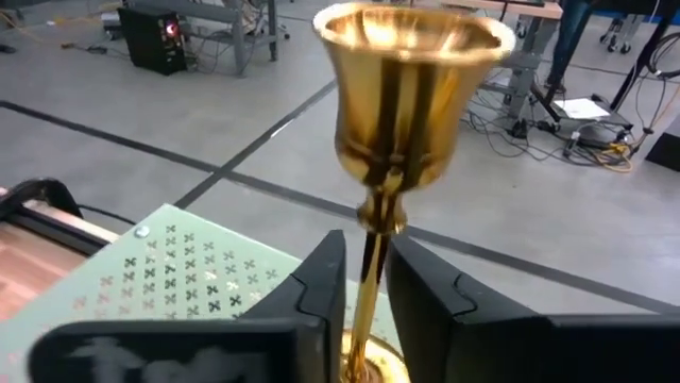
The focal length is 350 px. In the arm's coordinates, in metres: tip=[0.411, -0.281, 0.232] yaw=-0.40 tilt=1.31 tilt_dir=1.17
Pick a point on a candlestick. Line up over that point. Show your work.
Candlestick: at (409, 96)
Where the gripper would land: (372, 249)
Offset right in the picture ≈ 0.002 m
Offset up in the picture ≈ -0.017 m (as if seen from straight overhead; perspective puts the point's pixel above the landing spot)
Picture right, in the arm's axes = (cos(yaw), sin(yaw)) = (cos(-0.40), sin(-0.40)) = (0.921, -0.389)
Picture up, in the arm's axes = (-sin(yaw), cos(yaw)) = (0.389, 0.921)
Move = offset right × picture right + offset up × picture up = 0.002 × (0.921, -0.389) + (-0.017) × (0.389, 0.921) = (-0.005, -0.016) m
Goal = tip + move = (0.411, -0.281) + (-0.005, -0.016) = (0.406, -0.297) m
Distance to move = √((-0.005)² + (-0.016)²) = 0.017 m
Lined up to begin with (within 0.02 m)? 0.017 < 0.02, so yes
